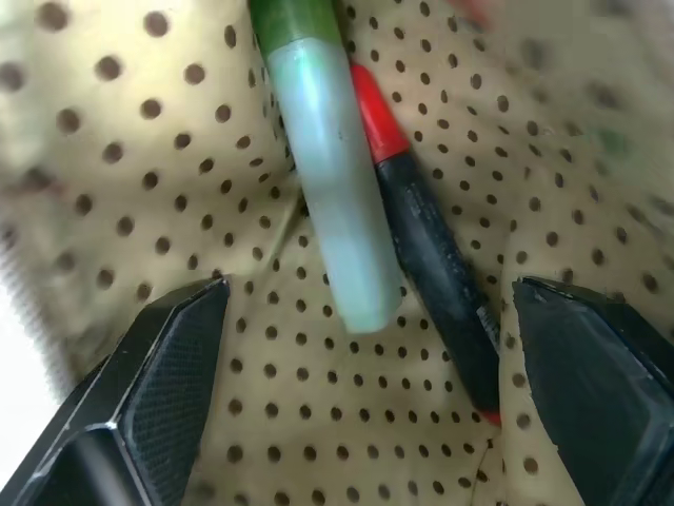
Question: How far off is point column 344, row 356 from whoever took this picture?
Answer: about 11.8 cm

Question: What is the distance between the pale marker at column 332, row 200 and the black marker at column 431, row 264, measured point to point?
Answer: about 3.2 cm

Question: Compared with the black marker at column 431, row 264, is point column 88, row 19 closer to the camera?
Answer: yes

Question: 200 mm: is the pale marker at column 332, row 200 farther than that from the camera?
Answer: no

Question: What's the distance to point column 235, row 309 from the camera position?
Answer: about 10.4 cm

